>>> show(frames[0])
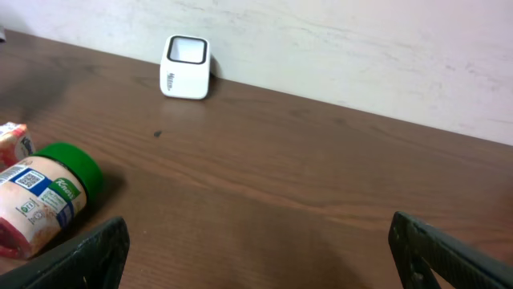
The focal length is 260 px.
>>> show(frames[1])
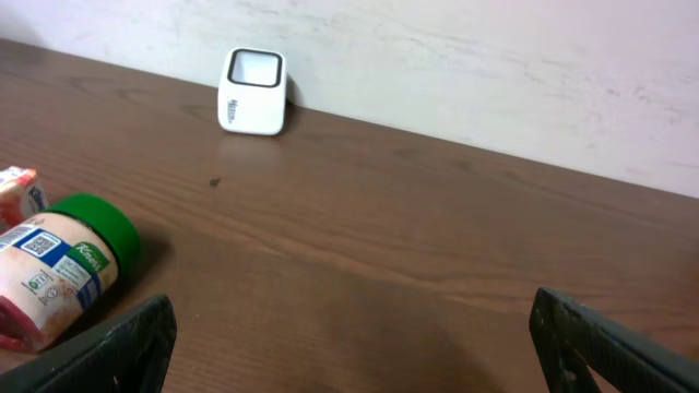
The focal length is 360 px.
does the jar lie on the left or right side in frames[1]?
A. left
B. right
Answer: A.
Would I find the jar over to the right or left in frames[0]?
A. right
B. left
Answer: B.
